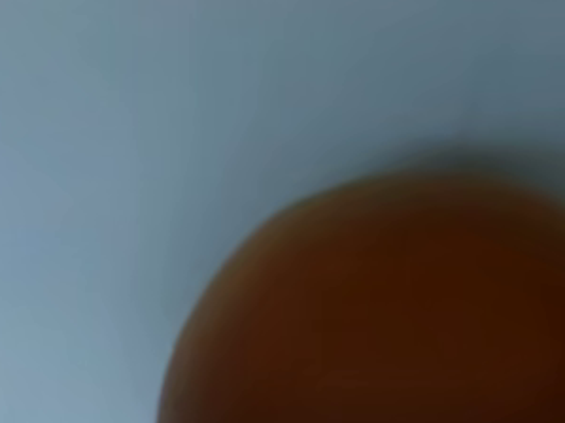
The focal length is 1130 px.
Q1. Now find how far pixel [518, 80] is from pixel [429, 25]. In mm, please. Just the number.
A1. 15

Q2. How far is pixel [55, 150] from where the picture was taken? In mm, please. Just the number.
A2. 165

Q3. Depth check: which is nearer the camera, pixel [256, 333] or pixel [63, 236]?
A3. pixel [256, 333]

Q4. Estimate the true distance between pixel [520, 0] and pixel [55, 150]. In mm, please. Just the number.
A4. 69

